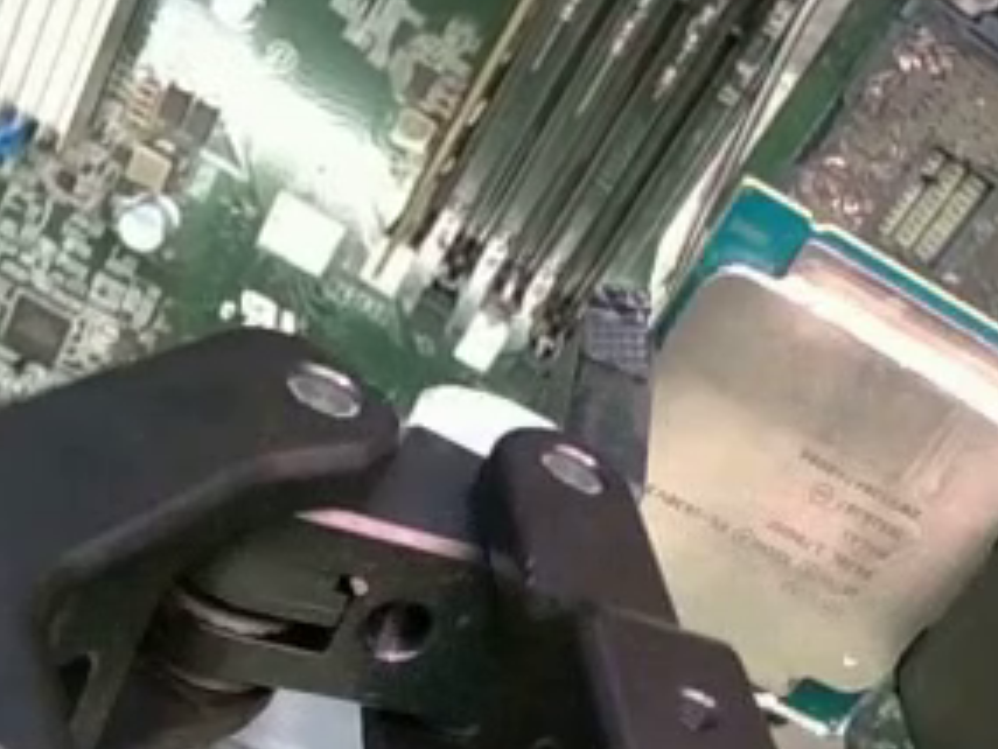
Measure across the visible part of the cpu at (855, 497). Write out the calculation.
Real span ≈ 4.1 cm
Edges: (648, 367), (971, 570)
Apparent span = √((971 - 648)² + (570 - 367)²) = 381 px
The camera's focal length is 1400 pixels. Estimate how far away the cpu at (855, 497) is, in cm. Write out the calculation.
Distance from the camera = focal length × real span / apparent span = 1400 × 4.1 / 381 = 15.1 cm
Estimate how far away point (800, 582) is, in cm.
15.1
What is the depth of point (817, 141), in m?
0.245
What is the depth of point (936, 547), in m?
0.149
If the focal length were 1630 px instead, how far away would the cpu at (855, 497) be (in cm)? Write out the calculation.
Distance from the camera = focal length × real span / apparent span = 1630 × 4.1 / 381 = 17.5 cm
